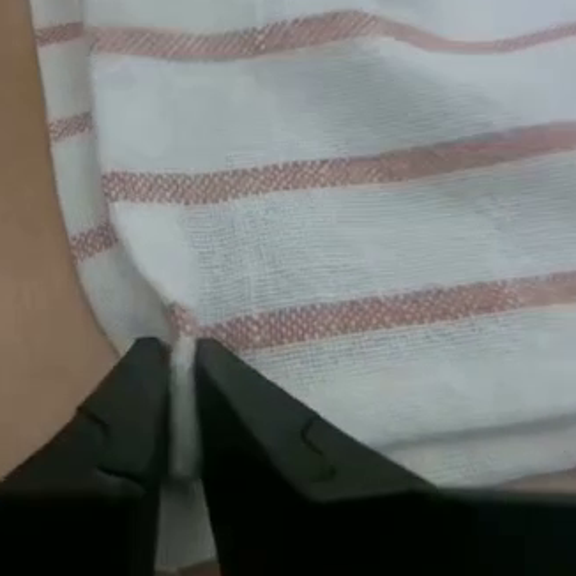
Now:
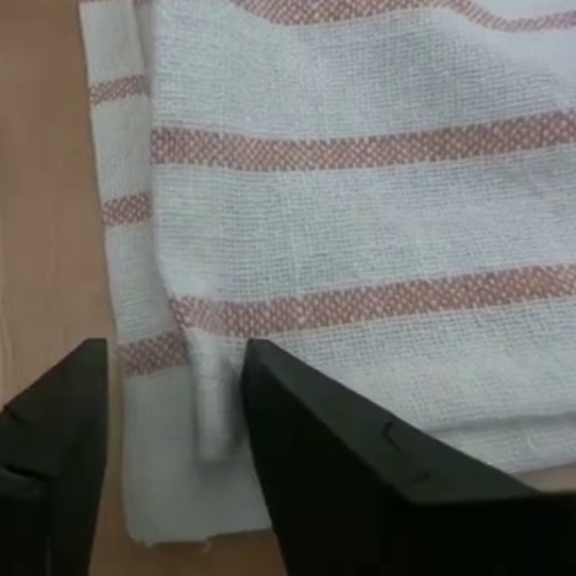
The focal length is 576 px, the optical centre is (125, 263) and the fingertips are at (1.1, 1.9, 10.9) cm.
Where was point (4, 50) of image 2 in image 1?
out of view
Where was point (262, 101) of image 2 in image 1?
[209, 132]
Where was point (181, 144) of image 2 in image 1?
[129, 183]
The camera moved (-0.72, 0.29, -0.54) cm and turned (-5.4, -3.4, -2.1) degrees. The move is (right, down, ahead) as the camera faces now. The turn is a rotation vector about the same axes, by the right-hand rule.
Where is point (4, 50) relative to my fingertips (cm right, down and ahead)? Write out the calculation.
In image 1: out of view, so can't triangulate
Depth ≈ 15.2 cm
Right of the camera = (x − centre x) × depth / focal length = (4 − 125) × 15.2 / 576 = -3.2 cm
Down from the camera = (y − centre y) × depth / focal length = (50 − 263) × 15.2 / 576 = -5.6 cm
Offset = (right, down, depth) − fingertips = (-3.2, -5.6, 15.2) − (1.1, 1.9, 10.9) = (-4.3, -7.5, 4.3) cm
Between the fingers? no
